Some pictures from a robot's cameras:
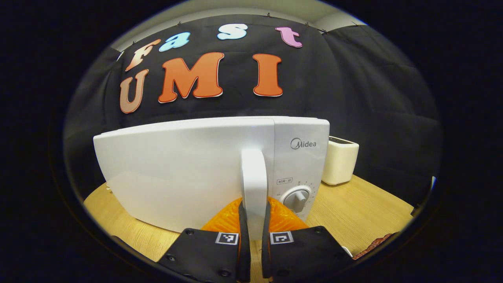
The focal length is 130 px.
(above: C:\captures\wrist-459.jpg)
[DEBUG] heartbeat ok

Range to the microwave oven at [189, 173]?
12.6 cm
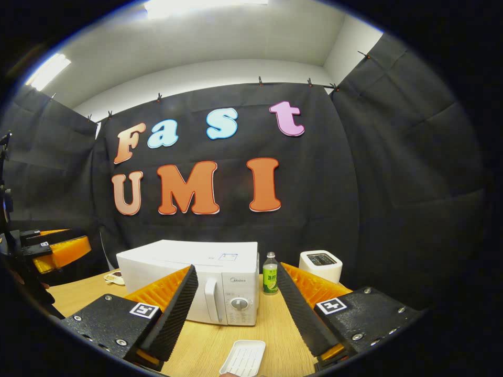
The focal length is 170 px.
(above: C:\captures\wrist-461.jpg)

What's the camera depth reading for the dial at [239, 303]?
30.3 cm
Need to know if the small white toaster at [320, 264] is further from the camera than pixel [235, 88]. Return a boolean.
false
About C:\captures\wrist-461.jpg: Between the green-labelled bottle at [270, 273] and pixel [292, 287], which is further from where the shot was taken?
the green-labelled bottle at [270, 273]
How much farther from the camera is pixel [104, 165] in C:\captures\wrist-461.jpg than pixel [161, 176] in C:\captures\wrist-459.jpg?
69.5 cm
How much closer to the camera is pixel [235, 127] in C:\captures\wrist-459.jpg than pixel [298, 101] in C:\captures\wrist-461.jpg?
87.4 cm
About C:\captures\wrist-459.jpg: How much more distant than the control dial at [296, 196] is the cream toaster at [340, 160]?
16.6 cm
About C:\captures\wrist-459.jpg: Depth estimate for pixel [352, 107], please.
55.0 cm
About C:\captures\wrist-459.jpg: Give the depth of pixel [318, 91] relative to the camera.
64.0 cm
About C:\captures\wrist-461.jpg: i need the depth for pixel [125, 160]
84.1 cm
